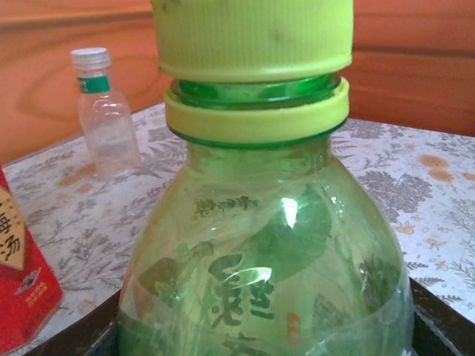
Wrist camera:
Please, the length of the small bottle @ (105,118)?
0.159 m
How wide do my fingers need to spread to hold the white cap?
0.024 m
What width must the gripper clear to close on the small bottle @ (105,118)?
0.057 m
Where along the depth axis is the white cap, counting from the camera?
0.363 m
